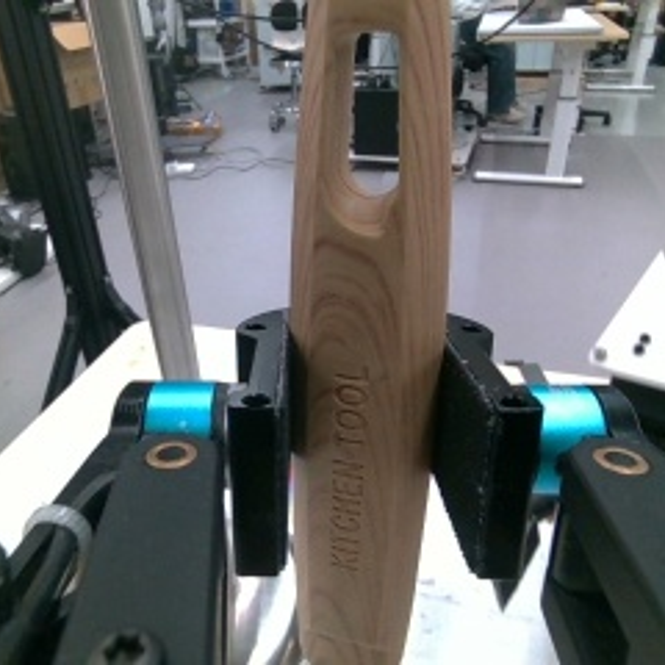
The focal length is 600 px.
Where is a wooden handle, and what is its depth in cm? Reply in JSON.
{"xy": [369, 250], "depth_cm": 8.5}
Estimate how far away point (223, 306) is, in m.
1.997
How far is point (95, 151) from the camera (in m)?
3.334
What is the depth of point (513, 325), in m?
1.829
